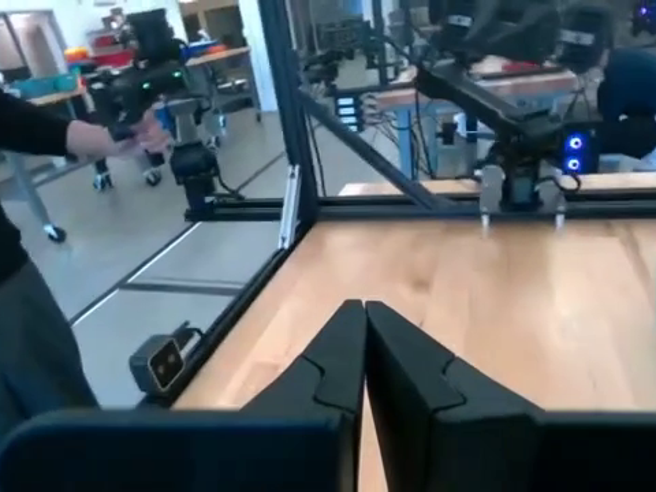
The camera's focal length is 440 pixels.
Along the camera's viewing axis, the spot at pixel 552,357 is 43.4 cm out.
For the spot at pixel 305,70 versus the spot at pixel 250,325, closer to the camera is the spot at pixel 250,325.
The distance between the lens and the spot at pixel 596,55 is 46.4 cm.
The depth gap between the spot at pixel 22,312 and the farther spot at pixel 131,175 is 391.9 cm.
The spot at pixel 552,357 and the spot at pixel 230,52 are 550.0 cm apart.
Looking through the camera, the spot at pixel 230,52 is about 519.3 cm away.
